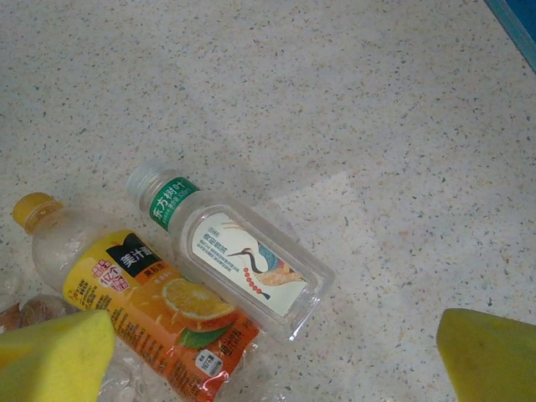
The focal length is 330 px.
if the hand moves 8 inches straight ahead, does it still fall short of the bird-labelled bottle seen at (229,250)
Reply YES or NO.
NO

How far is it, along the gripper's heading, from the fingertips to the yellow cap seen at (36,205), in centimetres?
14.7 centimetres

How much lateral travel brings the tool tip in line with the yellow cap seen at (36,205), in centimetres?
17.5 centimetres left

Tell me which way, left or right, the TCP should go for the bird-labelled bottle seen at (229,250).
left

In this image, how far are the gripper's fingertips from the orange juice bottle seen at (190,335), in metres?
0.120 metres

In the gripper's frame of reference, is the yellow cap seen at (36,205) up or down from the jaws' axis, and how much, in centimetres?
3.5 centimetres down

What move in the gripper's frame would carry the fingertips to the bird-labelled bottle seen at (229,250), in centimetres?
2.7 centimetres left, 4.5 centimetres down and 10.4 centimetres forward

